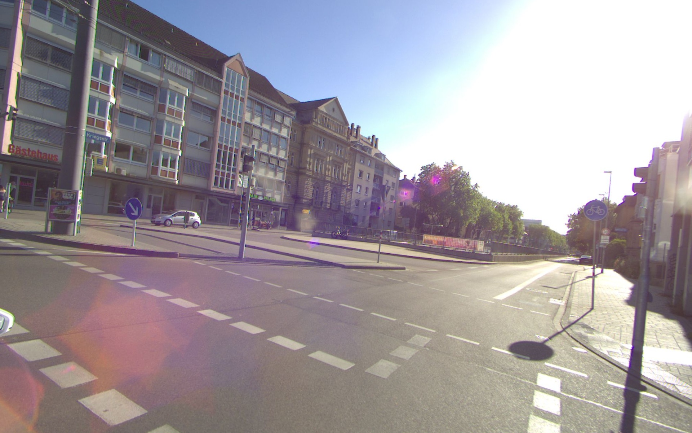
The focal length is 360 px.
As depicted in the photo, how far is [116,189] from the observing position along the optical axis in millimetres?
37425

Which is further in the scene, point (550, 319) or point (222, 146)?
point (222, 146)

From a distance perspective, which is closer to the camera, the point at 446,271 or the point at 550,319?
the point at 550,319

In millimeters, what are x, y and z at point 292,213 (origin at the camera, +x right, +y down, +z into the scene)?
(-8498, -1950, 55013)

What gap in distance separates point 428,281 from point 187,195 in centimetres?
3347

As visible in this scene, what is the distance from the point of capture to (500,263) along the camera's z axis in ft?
90.1

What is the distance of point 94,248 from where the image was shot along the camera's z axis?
932 centimetres

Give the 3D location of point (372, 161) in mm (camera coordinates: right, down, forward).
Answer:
(5031, -12893, 73302)

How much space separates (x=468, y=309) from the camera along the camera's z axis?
8369 mm

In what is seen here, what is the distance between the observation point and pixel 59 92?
2848 cm

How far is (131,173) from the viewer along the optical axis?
110 ft

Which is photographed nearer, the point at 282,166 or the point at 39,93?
the point at 39,93

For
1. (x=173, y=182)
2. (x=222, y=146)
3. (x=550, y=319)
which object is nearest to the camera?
(x=550, y=319)

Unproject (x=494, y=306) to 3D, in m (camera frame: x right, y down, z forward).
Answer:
(3.81, 2.01, 9.25)

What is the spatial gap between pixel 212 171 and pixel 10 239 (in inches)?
1243

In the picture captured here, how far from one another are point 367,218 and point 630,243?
142 feet

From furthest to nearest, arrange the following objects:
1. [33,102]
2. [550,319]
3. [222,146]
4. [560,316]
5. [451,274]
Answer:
1. [222,146]
2. [33,102]
3. [451,274]
4. [560,316]
5. [550,319]

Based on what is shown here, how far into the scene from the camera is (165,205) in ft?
135

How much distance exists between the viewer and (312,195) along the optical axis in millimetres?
60425

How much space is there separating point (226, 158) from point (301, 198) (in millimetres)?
13979

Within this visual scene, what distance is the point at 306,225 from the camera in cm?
5519

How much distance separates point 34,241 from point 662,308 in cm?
1941

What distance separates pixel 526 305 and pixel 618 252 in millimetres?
46706
